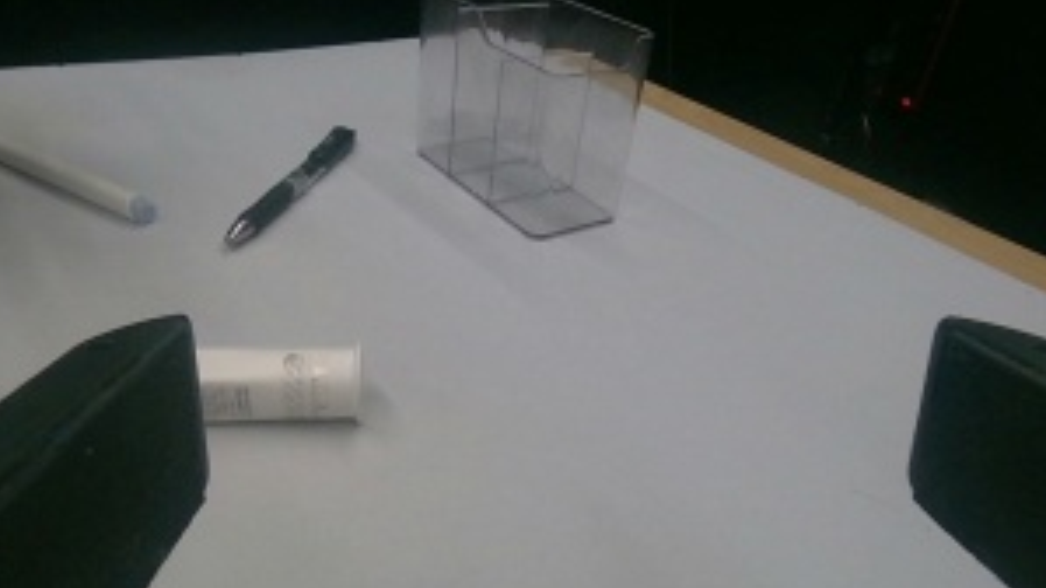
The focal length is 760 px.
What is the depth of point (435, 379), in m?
0.289
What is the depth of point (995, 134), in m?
1.919
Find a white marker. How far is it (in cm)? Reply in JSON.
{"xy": [117, 197], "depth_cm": 36.6}
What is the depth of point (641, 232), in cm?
40.9
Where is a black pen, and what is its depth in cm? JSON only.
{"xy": [334, 148], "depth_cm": 44.2}
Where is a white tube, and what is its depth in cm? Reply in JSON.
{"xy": [260, 383], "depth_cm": 24.9}
